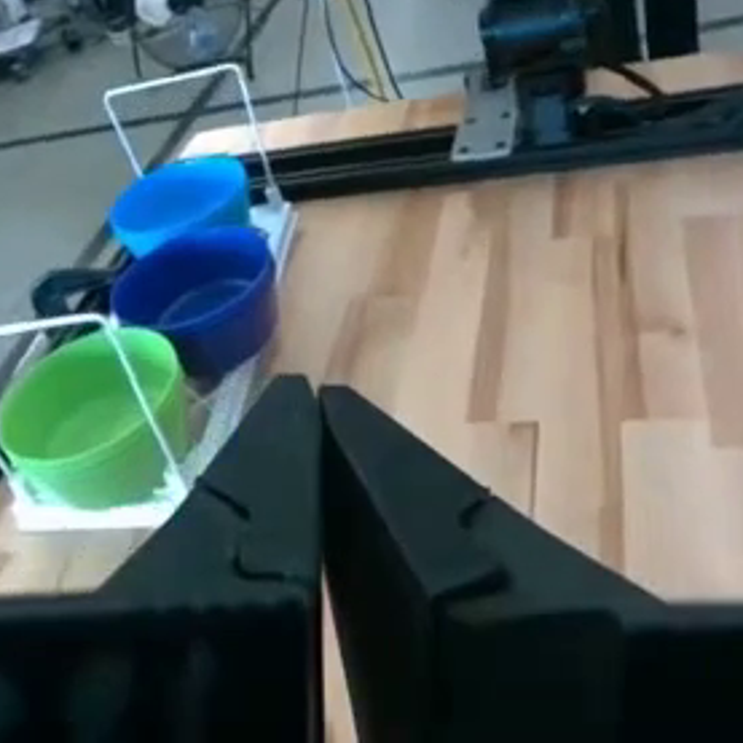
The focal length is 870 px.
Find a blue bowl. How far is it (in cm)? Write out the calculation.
Position in the image: (189, 197)
Endpoints: (112, 223), (245, 182)
Size in the image = √((245 − 112)² + (223 − 182)²) = 139 px
True size ≈ 11.6 cm
Depth = focal length × true size / size in the image = 870 × 11.6 / 139 = 72.6 cm
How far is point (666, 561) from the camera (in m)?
0.41
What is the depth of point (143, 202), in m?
0.73
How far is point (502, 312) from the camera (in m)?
0.58
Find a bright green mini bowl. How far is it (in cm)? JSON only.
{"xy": [105, 476], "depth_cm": 51.9}
